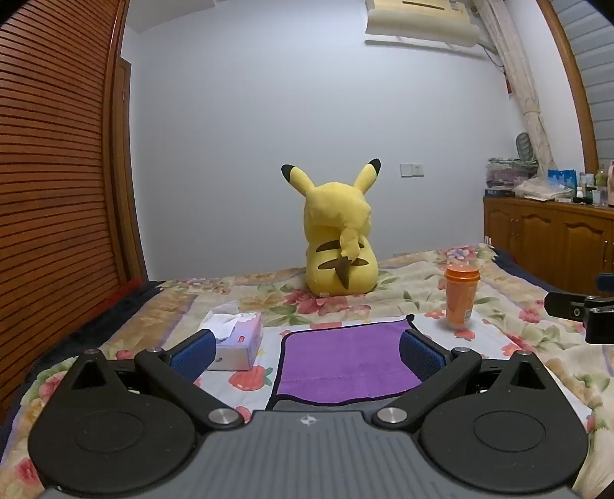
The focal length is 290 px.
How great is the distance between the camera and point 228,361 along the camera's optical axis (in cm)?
49.1

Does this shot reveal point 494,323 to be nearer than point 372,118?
Yes

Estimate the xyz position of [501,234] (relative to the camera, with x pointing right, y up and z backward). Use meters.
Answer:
(1.330, 0.219, -1.661)

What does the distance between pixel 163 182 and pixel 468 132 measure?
224.0 cm

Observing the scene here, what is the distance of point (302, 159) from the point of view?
176.9 centimetres

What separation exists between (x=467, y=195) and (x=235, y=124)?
1.709 meters

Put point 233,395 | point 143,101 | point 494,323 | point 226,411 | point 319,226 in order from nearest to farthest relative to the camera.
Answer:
point 226,411 → point 233,395 → point 494,323 → point 319,226 → point 143,101

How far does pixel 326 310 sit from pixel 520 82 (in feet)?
6.663

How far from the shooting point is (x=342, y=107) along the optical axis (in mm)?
1685

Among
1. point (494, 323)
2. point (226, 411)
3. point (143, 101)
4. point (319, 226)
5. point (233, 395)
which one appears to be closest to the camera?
point (226, 411)

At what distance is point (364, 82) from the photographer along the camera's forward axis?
1639 millimetres

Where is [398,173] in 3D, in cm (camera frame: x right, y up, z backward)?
(59.8, 62.5, -180.0)

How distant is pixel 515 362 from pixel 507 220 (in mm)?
1979

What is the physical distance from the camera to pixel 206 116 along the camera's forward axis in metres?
1.663

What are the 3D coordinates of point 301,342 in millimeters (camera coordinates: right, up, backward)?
(-20, -161, -585)

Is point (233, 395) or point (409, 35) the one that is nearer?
point (233, 395)

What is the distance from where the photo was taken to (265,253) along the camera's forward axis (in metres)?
1.909

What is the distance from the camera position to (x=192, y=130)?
66.22 inches

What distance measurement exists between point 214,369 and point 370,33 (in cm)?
216.7

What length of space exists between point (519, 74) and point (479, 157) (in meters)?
0.761

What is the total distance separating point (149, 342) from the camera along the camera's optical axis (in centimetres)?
60.6

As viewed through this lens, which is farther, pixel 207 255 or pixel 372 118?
pixel 207 255

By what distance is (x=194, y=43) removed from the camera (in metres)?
1.507
